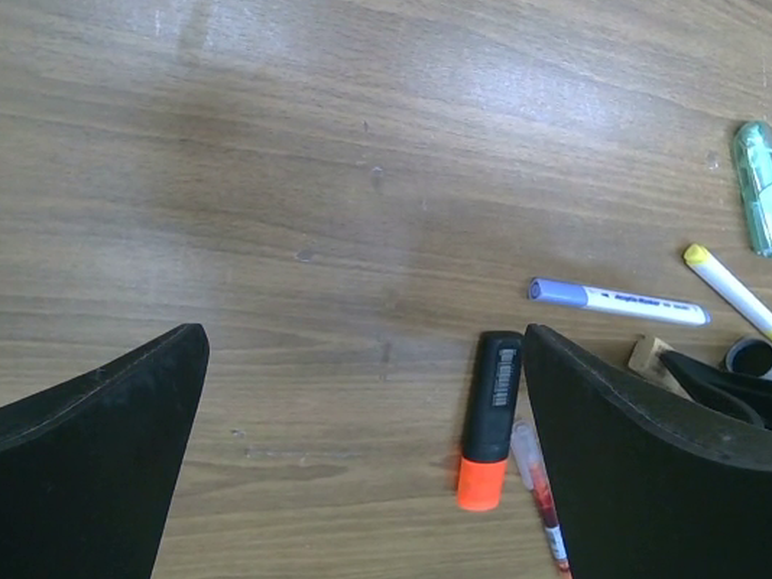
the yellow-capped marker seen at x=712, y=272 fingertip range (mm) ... 265
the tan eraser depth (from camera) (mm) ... 329
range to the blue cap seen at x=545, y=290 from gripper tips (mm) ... 173
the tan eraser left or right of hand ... right
